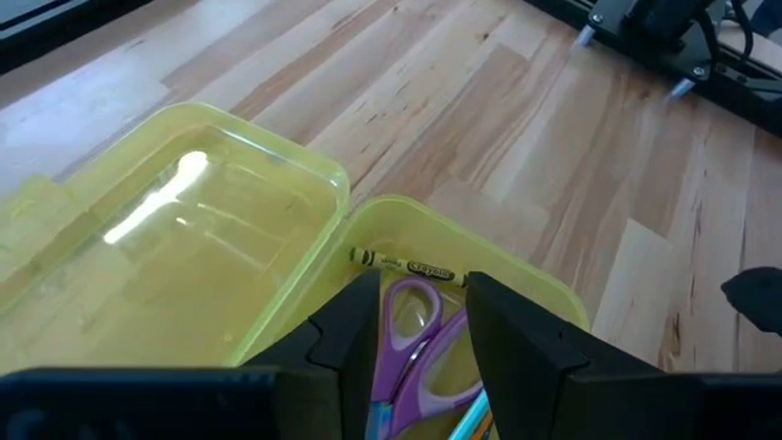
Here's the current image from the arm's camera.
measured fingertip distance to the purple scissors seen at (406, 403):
0.109 m
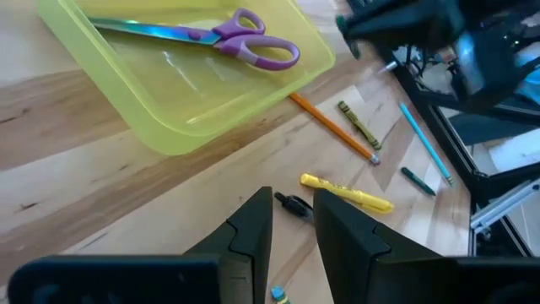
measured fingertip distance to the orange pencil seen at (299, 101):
0.193 m
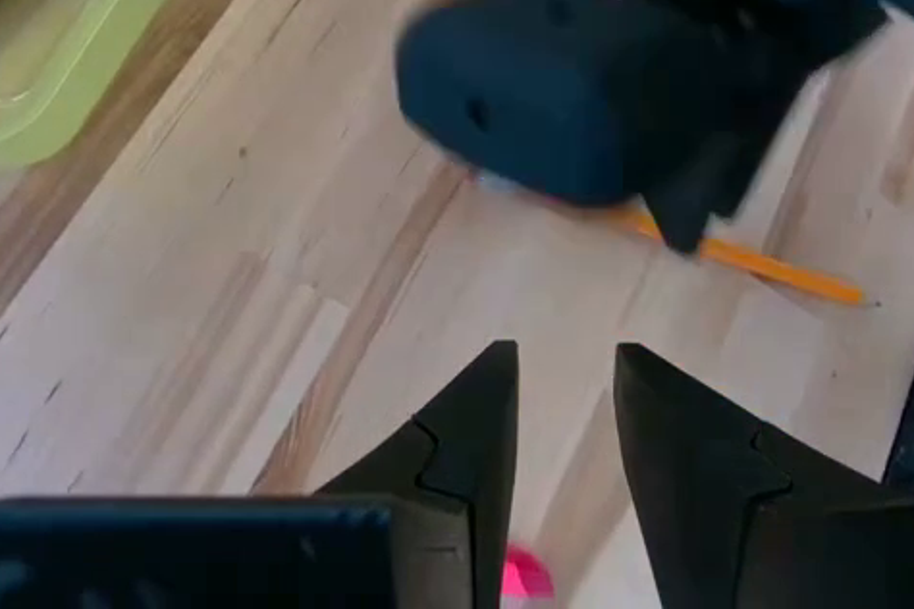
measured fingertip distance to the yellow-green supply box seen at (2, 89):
0.200 m
